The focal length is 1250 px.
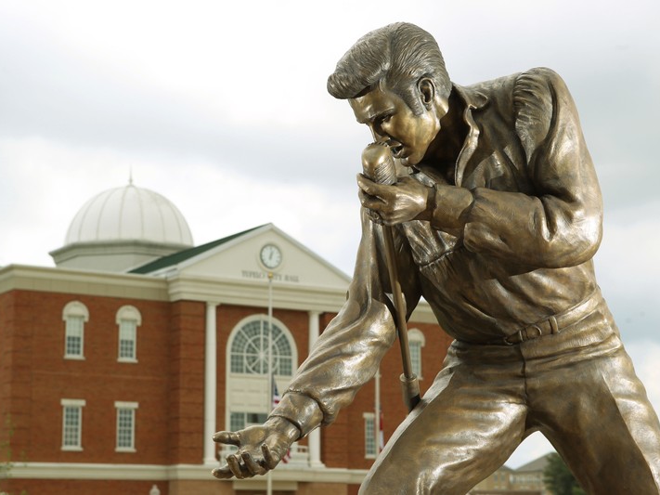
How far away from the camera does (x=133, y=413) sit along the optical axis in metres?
46.4

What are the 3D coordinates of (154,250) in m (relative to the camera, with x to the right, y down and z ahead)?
(-7.48, 0.12, 53.53)

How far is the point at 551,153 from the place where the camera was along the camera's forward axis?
4279mm

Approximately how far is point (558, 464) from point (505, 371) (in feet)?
221

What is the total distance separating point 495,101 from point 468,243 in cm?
70

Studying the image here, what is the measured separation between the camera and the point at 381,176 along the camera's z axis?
3.88 metres

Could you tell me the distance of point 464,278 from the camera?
176 inches

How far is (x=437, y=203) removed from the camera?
4.03m

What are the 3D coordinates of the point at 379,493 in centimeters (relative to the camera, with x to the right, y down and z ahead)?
(17, 84, 429)

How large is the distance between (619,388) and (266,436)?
1.30 meters

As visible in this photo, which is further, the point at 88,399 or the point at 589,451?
the point at 88,399

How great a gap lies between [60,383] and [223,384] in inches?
241

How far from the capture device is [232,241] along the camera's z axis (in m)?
47.2

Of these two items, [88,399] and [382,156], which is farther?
[88,399]

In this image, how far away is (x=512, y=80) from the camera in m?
4.57

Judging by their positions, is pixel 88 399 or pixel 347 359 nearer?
pixel 347 359

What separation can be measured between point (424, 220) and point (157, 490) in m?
41.6

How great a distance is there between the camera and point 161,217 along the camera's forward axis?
54.6 meters

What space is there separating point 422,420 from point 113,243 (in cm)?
4975

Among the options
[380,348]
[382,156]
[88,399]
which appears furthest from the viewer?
[88,399]

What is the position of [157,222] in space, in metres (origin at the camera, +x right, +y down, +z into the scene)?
(-7.44, -1.08, 54.12)

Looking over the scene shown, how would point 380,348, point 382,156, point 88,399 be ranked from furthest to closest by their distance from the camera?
point 88,399 → point 380,348 → point 382,156

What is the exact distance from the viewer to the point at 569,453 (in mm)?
4591
